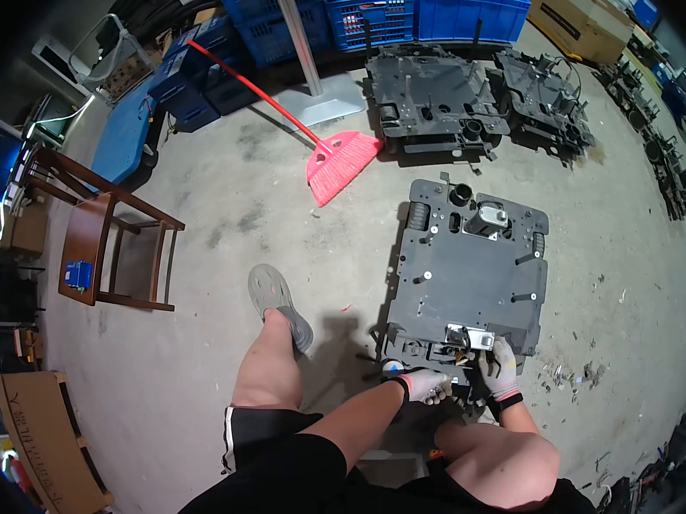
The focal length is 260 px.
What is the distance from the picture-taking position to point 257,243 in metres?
0.868

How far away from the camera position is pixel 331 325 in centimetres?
78.7

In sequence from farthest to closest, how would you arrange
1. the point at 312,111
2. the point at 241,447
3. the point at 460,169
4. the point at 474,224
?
the point at 312,111, the point at 460,169, the point at 474,224, the point at 241,447

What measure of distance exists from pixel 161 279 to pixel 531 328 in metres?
1.319

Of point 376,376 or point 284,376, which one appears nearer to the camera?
point 284,376

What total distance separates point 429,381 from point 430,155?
2.364ft

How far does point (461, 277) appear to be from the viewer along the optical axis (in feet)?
1.972

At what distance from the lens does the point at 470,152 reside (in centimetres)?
82.1

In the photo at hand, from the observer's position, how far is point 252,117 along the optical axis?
1.000 metres

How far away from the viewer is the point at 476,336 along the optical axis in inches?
18.47

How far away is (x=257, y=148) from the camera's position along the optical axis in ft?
3.119

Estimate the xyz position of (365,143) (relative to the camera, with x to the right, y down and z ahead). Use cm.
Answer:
(7.4, -39.2, 84.2)

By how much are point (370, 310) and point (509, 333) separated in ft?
1.340

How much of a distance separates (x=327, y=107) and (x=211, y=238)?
671 mm

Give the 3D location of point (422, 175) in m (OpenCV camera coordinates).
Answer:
(0.268, -0.283, 0.844)

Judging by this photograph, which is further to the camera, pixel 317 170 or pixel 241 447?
pixel 317 170

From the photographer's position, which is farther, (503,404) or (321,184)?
(321,184)

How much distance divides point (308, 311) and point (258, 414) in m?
0.510

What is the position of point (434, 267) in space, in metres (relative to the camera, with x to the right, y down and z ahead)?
(0.223, 0.025, 0.614)

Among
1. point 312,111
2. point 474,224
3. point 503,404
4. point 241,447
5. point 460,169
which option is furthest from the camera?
point 312,111

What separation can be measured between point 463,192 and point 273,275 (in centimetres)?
59.8

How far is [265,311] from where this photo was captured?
71.8 centimetres

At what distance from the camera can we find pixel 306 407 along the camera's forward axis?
735mm
